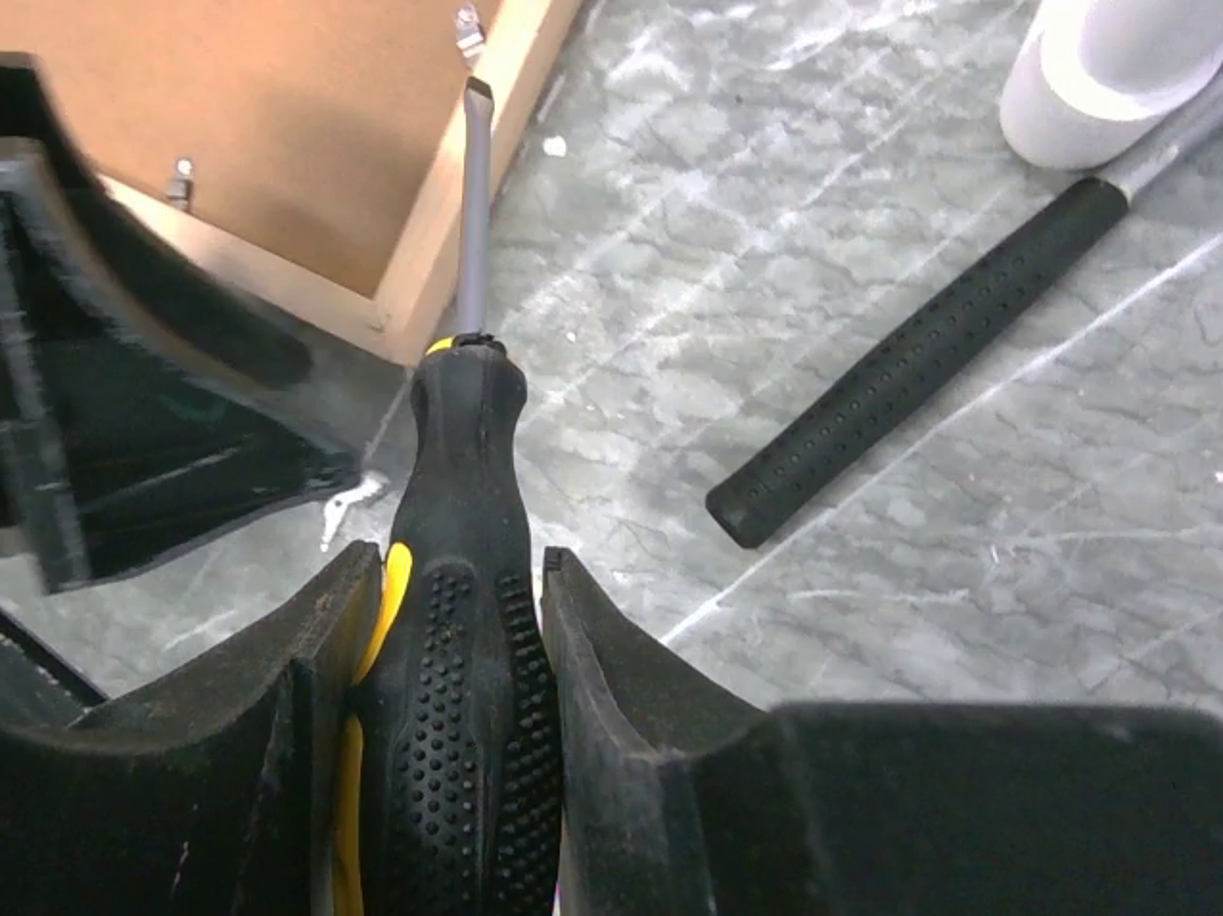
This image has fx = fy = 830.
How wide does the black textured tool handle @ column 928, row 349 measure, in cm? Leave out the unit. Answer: 1.9
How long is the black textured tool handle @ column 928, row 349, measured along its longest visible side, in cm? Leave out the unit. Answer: 12.7
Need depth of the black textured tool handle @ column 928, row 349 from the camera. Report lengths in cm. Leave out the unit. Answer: 21.4
